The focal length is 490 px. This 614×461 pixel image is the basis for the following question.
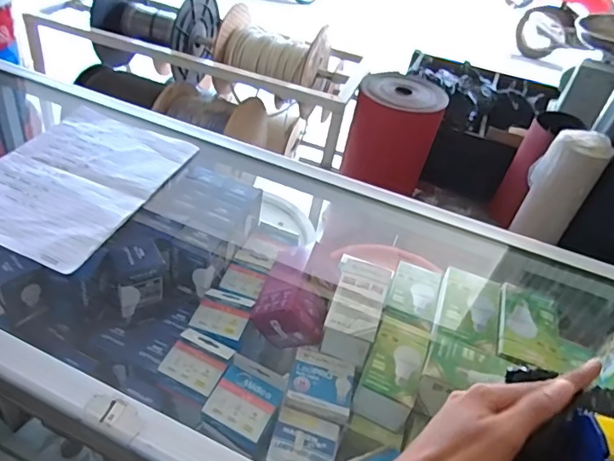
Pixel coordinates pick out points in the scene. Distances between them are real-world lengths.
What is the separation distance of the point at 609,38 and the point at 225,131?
133.1 cm

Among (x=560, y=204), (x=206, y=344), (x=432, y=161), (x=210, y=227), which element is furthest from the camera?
(x=432, y=161)

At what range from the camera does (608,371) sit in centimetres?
59.5

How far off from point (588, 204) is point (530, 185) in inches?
5.37

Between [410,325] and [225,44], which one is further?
[225,44]

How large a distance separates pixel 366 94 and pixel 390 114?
0.094m

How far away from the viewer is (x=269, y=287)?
23.38 inches

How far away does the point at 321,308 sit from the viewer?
58.5 cm

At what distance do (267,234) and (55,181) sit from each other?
28.6cm

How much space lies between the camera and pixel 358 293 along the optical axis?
22.07 inches

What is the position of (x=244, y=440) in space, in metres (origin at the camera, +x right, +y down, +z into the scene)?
(-0.060, 0.200, 0.472)

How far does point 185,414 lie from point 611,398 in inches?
14.84

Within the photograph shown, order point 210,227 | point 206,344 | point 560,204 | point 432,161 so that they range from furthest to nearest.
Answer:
point 432,161
point 560,204
point 210,227
point 206,344

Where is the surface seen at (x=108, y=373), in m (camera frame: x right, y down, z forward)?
(-0.228, 0.164, 0.552)

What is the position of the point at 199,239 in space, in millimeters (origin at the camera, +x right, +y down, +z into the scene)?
(-129, 10, 581)

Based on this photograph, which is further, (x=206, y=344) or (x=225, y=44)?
(x=225, y=44)

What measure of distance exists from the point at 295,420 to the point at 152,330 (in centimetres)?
20.0

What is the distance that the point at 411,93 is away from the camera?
1.417 metres

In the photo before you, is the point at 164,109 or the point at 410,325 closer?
the point at 410,325

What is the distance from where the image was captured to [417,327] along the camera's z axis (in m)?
0.575

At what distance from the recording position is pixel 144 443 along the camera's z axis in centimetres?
32.7

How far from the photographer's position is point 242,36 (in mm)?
1413

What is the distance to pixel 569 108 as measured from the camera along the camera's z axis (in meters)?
1.710
